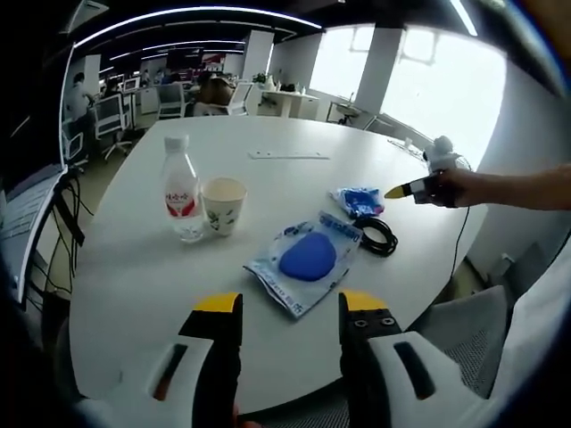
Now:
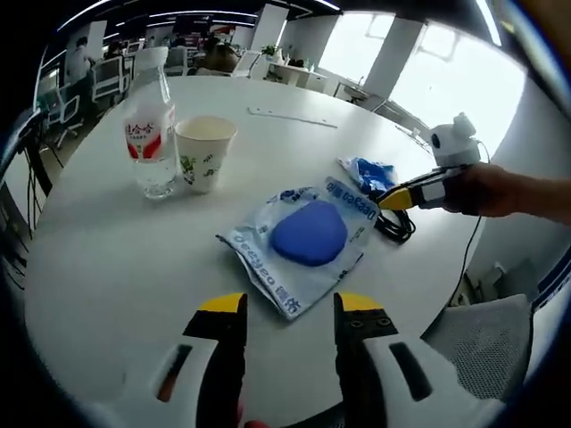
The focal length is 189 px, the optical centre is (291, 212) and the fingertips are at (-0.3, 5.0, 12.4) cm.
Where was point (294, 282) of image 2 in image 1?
[298, 292]
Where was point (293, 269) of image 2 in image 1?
[297, 284]
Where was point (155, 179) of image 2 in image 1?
[189, 228]
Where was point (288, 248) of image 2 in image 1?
[292, 270]
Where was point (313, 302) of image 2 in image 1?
[312, 305]
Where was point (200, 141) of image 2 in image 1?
[223, 202]
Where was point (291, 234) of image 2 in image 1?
[294, 260]
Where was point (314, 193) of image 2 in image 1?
[310, 226]
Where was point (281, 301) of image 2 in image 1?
[289, 305]
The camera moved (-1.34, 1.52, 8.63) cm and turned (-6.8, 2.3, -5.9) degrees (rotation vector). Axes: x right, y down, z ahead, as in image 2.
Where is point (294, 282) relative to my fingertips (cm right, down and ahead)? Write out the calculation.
Match in image 1: (298, 292)
Lens distortion: too large to triangulate
Estimated depth ≈ 17.4 cm
Right of the camera ≈ 0.4 cm
Down from the camera ≈ 6.7 cm
Offset = (right, down, depth) − fingertips = (0.4, 6.7, 17.4) − (-0.3, 5.0, 12.4) = (0.7, 1.7, 5.0) cm
Is that point where the fingertips would close? no
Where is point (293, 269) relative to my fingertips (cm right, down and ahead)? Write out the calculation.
Match in image 1: (297, 284)
Lens distortion: small
Without the rotation = (297, 284) rotated by (6.8, -2.3, 5.9) degrees = (283, 259)
Parallax in x = 283 − 293 = -10 px
Pixels from centre = 283 − 291 = -8 px
Depth = (focal length × move right − pixels from centre × move ahead) / parallax = (189 × (-1.34) − (-8) × 8.63) / (-10) = (-253.26 − (-69.04)) / (-10) = -184.22 / (-10) = 18.4 cm
Right of the camera ≈ 0.3 cm
Down from the camera ≈ 5.7 cm
Offset = (right, down, depth) − fingertips = (0.3, 5.7, 18.4) − (-0.3, 5.0, 12.4) = (0.6, 0.7, 6.0) cm
Is that point where the fingertips would close? no
